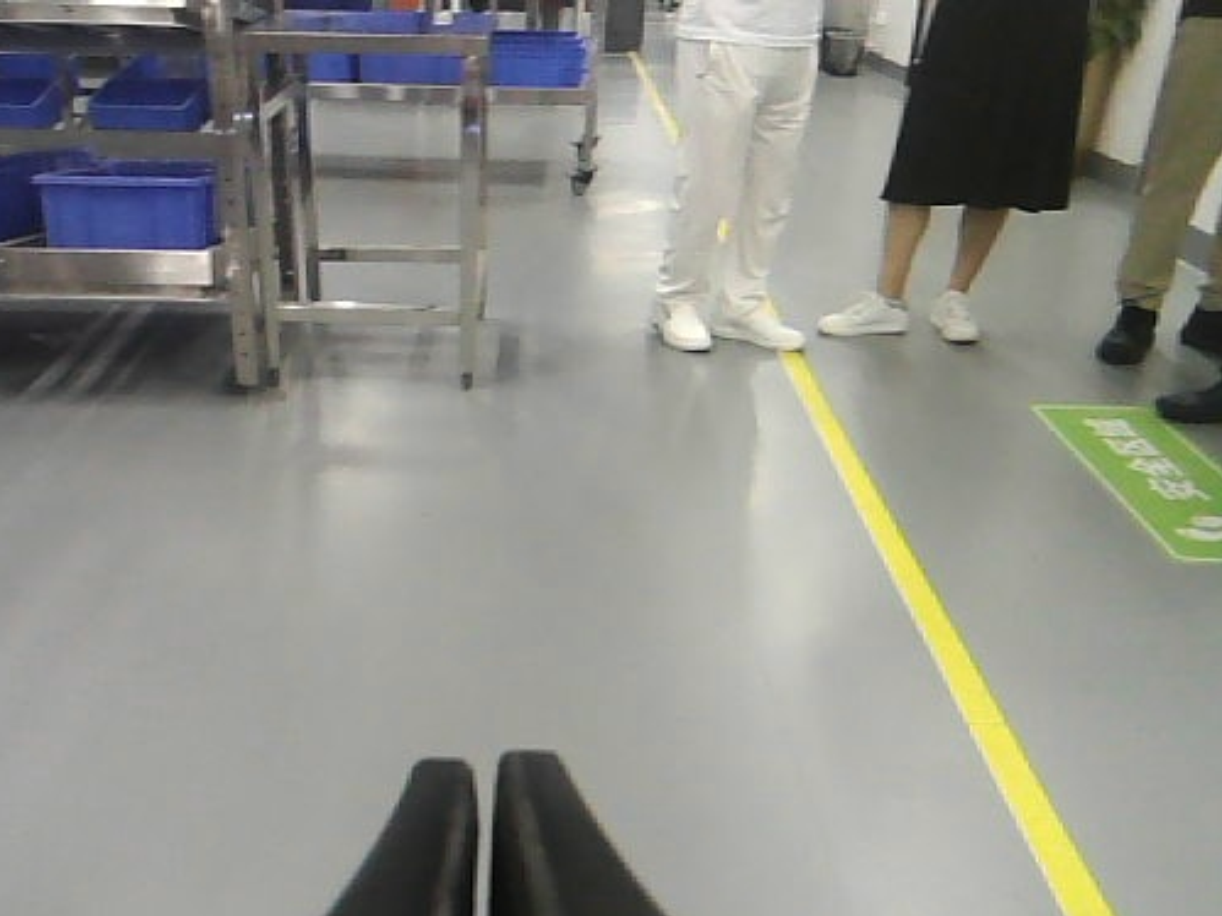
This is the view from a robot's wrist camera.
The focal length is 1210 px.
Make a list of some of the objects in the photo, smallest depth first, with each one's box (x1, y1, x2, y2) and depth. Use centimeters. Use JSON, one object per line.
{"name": "blue plastic bin", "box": [34, 162, 218, 250], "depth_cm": 257.7}
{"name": "black shoe", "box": [1097, 304, 1158, 365], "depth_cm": 315.4}
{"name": "white shoe", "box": [654, 304, 713, 353], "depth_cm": 319.1}
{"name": "white shoe", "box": [710, 306, 806, 353], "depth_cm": 321.3}
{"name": "white shoe", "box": [931, 289, 982, 345], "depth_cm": 332.6}
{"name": "white shoe", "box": [818, 291, 909, 338], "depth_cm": 334.7}

